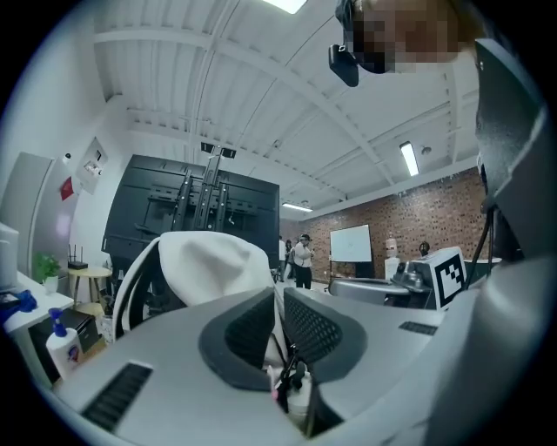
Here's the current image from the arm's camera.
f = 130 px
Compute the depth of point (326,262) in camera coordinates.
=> 4.56m
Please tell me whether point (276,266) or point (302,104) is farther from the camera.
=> point (302,104)
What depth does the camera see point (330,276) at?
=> 4.24m
